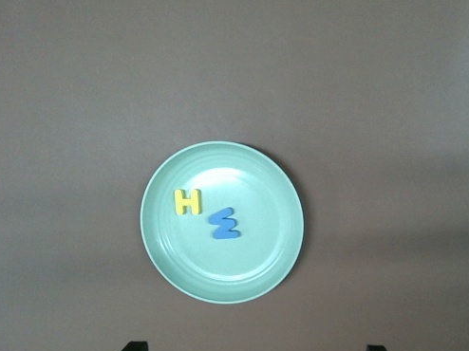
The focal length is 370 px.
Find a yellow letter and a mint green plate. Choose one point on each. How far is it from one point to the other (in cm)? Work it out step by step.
Yellow letter: at (181, 201), depth ≈ 45.6 cm
Mint green plate: at (228, 260), depth ≈ 47.1 cm
Offset in the image plane ≈ 9.3 cm
Depth offset = 47.1 - 45.6 = 1.5 cm
Straight-line distance = sqrt(offset in the image plane^2 + depth offset^2) = sqrt(9.3^2 + 1.5^2) = 9.4 cm
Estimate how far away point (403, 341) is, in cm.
47.9
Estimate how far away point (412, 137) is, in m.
0.43
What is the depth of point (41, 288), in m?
0.51
